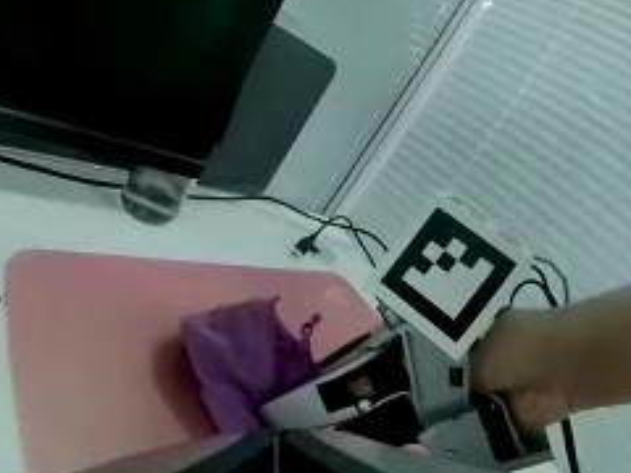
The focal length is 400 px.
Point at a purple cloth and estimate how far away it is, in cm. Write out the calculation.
Pixel: (237, 358)
Opposite edges: (193, 381), (312, 342)
Size in the image = sqrt((312 - 193)^2 + (381 - 342)^2) = 125 px
Real size ≈ 8.9 cm
Distance from the camera = focal length * real size / size in the image = 400 * 8.9 / 125 = 28.5 cm
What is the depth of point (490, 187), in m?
0.614
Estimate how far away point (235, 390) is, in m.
0.261
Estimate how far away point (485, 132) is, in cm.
62.7
